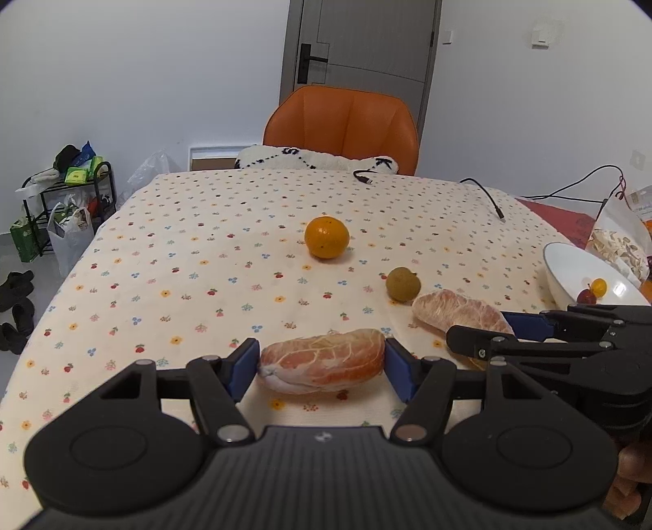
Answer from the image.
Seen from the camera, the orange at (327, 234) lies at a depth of 25.6cm.
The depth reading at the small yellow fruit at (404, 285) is 22.4cm.
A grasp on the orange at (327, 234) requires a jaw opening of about 3.9cm.
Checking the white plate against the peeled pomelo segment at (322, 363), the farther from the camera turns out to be the white plate.
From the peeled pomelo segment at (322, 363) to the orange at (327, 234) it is 14.2cm.
